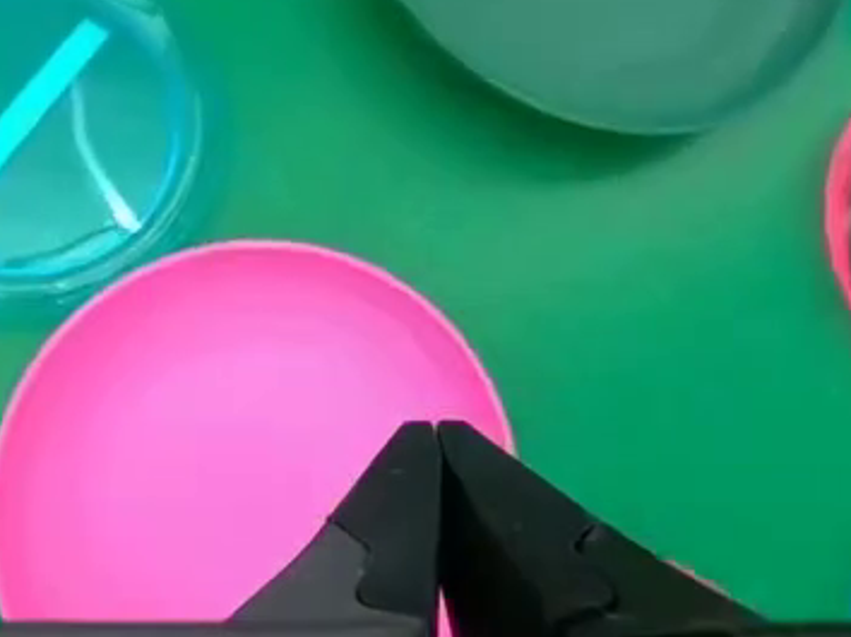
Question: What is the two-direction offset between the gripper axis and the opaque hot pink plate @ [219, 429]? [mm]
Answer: Left 64 mm, down 88 mm.

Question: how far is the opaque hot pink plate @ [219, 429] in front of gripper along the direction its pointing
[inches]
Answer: 7.1 in.

